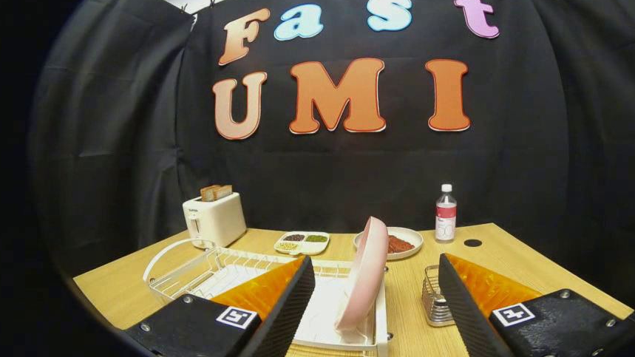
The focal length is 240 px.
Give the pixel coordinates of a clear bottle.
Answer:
(446, 213)

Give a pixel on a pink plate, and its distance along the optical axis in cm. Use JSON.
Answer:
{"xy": [366, 276], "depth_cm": 22.8}

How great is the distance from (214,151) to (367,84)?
2.276 ft

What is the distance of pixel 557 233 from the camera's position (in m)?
0.59

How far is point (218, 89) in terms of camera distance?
3.096ft

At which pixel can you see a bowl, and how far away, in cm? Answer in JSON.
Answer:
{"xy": [402, 243], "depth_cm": 61.5}

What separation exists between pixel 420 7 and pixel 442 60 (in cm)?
30.7

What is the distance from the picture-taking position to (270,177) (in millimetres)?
905

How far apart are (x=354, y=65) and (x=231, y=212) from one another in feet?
2.31

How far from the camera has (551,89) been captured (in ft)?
1.74

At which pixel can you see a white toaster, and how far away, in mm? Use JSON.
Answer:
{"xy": [214, 218], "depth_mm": 644}

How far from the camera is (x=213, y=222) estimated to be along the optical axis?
64.2 cm

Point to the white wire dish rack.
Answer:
[220, 268]

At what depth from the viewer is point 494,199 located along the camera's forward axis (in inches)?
26.89

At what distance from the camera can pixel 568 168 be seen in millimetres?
545

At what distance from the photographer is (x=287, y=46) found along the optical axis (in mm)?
834

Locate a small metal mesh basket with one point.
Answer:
(435, 304)

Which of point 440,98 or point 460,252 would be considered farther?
point 440,98

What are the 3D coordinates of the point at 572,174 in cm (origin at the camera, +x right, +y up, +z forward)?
(92.9, -1.3, 52.1)

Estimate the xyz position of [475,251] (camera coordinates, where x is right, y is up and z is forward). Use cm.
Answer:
(39.3, -23.2, 50.4)

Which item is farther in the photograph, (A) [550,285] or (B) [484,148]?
(B) [484,148]

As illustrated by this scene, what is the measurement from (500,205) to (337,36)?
37.55 inches

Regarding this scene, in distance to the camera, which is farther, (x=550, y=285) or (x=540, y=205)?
(x=540, y=205)
